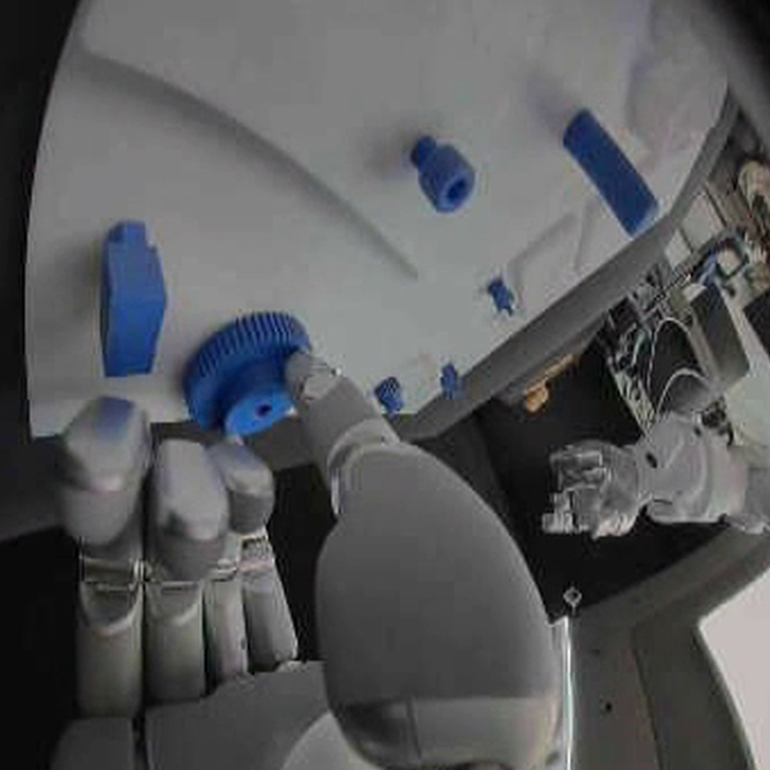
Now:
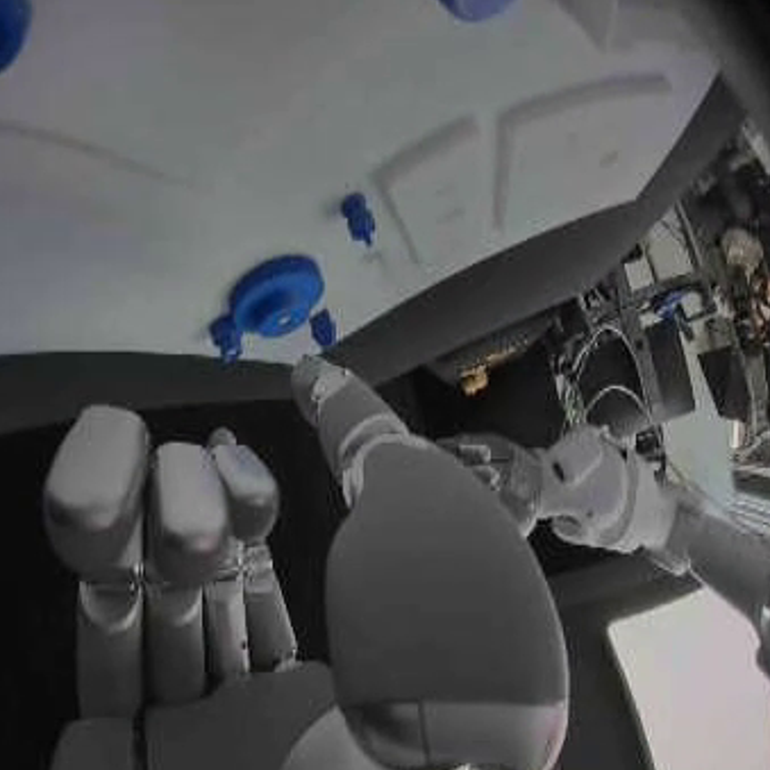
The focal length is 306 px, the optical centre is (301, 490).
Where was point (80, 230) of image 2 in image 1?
[337, 312]
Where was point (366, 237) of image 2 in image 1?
[509, 309]
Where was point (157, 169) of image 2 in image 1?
[403, 271]
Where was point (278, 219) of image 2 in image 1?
[450, 301]
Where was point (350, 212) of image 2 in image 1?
[496, 291]
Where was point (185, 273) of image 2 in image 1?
[381, 347]
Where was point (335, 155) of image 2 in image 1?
[496, 255]
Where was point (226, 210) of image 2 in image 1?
[425, 299]
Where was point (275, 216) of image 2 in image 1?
[450, 300]
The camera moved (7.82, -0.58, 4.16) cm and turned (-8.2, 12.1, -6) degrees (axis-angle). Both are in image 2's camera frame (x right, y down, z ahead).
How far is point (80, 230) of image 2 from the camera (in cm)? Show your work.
Same point in image 1: (337, 312)
Lens distortion: too large to triangulate
Estimated depth ≈ 7.9 cm
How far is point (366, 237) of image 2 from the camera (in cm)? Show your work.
Same point in image 1: (509, 309)
Lens distortion: too large to triangulate
Estimated depth ≈ 12.8 cm
